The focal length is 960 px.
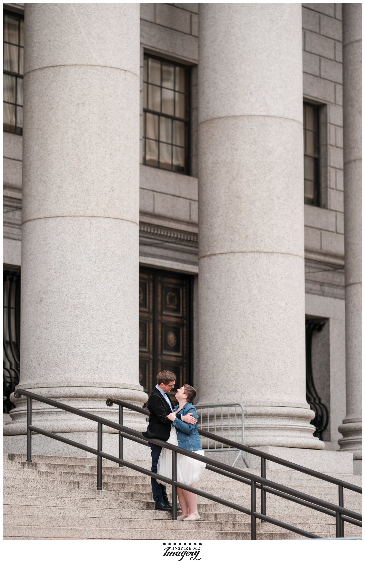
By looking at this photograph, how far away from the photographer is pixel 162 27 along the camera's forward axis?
73.8ft

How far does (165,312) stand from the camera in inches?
864

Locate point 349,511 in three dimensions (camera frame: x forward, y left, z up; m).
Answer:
(9.82, -1.71, -2.37)

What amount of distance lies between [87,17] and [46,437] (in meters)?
6.35

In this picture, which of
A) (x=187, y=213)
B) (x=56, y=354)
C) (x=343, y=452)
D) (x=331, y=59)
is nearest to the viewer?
(x=56, y=354)

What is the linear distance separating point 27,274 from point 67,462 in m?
3.38

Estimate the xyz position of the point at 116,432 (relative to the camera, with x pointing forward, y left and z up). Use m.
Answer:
(13.73, 0.95, -2.18)

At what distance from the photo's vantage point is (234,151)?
1609cm

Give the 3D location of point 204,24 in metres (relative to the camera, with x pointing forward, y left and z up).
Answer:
(17.00, -0.40, 4.55)

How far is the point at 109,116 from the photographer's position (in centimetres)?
1451

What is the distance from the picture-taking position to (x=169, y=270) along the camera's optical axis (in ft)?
71.9

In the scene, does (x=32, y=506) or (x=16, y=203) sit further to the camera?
(x=16, y=203)

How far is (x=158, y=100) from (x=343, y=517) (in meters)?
14.1

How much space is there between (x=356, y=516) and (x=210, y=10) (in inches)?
397

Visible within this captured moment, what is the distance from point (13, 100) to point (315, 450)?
9.61 metres

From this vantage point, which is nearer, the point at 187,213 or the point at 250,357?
the point at 250,357

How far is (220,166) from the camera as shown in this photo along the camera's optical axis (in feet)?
53.2

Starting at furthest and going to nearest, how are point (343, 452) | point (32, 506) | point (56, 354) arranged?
point (343, 452), point (56, 354), point (32, 506)

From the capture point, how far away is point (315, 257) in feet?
80.6

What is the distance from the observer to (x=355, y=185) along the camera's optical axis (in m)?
20.4

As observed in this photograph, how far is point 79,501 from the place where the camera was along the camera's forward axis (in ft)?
34.6

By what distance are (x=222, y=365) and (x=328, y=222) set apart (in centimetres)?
1053

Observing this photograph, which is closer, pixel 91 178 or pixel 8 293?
pixel 91 178
